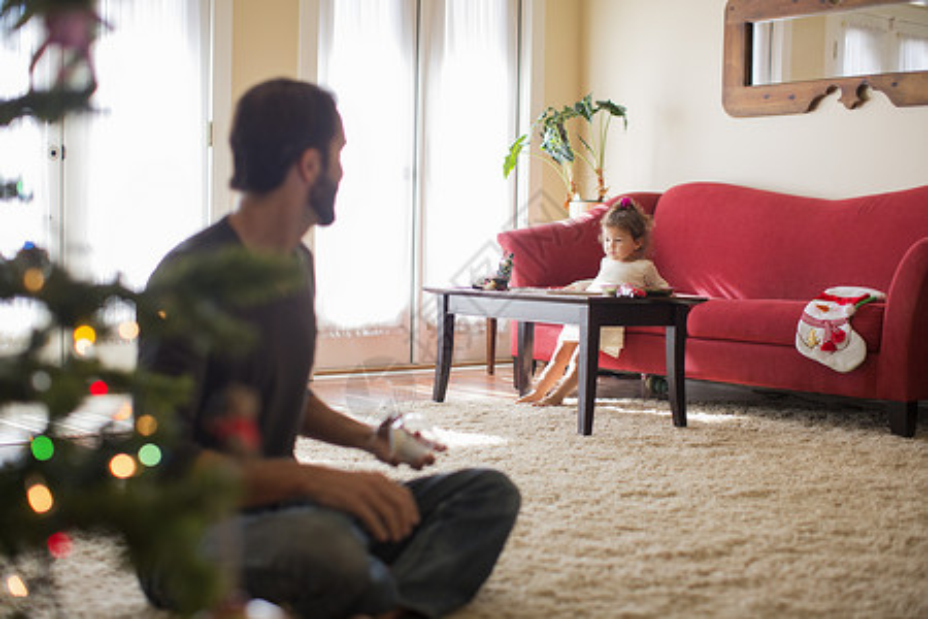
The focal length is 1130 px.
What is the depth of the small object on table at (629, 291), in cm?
386.1
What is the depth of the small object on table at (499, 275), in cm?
432.8
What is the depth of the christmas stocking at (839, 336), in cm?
395.5
